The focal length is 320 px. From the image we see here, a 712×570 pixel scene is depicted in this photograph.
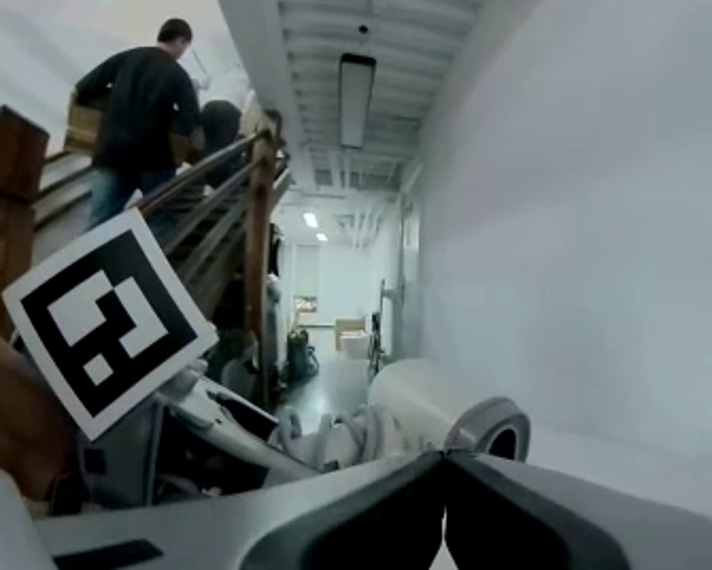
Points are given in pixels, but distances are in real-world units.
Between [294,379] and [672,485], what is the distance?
3560 mm

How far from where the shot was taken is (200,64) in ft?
12.640

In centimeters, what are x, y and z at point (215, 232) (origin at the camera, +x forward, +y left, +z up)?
(187.7, 81.9, 29.6)

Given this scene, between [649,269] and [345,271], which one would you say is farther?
[345,271]

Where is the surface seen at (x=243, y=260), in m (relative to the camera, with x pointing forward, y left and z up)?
(2.574, 0.888, 0.189)

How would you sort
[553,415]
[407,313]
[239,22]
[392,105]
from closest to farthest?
1. [553,415]
2. [239,22]
3. [392,105]
4. [407,313]

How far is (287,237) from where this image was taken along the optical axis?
417.4 cm

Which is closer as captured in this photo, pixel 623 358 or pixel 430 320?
pixel 623 358

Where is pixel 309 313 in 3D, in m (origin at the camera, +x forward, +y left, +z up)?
(4.164, 0.597, -0.361)

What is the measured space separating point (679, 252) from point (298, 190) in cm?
409.9

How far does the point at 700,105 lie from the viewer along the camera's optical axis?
0.306 metres

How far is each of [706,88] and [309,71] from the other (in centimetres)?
265.5

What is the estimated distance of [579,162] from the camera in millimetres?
683

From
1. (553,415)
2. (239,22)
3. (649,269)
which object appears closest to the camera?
(649,269)

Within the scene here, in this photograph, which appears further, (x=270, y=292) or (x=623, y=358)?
(x=270, y=292)

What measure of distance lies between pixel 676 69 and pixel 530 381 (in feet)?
3.126

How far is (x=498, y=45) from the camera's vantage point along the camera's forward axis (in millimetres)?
1203

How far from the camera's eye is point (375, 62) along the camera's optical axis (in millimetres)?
1759

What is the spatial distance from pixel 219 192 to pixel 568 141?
5.752ft

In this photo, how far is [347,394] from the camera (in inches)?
125.21

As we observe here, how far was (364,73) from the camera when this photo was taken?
6.004ft

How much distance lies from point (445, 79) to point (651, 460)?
2.671m

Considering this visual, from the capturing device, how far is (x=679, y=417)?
1.158ft
